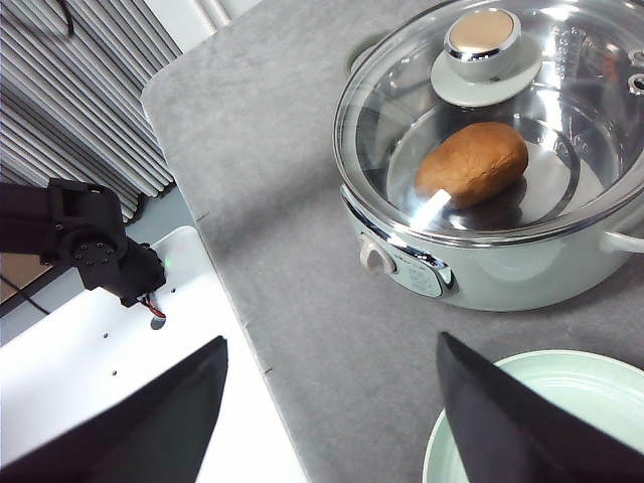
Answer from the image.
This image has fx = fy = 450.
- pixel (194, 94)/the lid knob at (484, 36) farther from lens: pixel (194, 94)
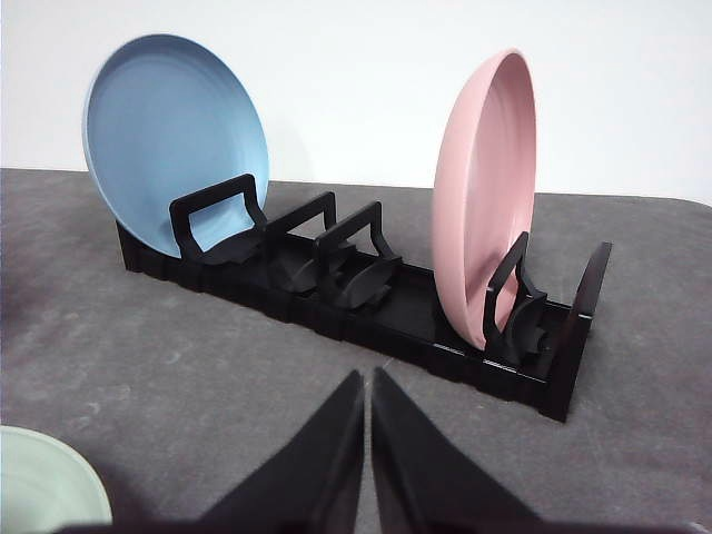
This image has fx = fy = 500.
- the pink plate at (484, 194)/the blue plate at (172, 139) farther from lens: the blue plate
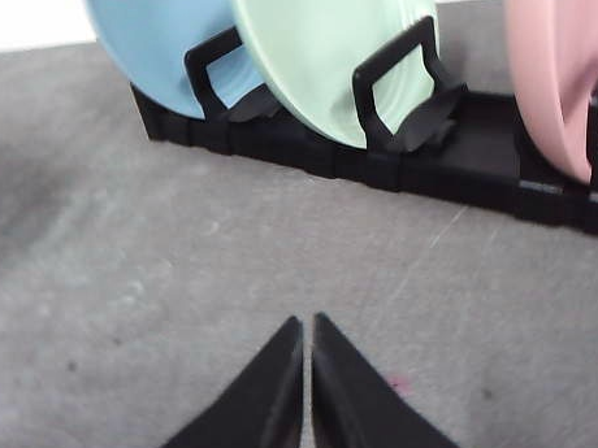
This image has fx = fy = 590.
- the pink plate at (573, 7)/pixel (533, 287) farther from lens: the pink plate at (573, 7)
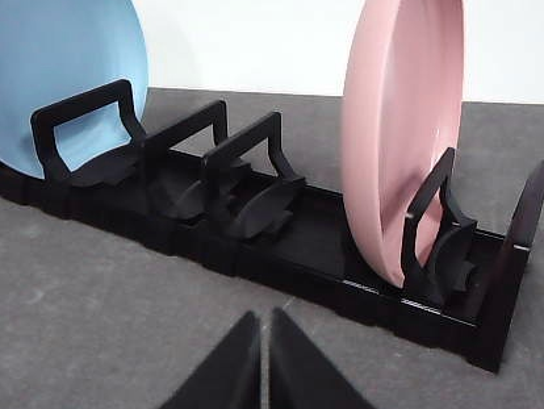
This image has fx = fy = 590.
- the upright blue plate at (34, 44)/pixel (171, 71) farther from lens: pixel (171, 71)
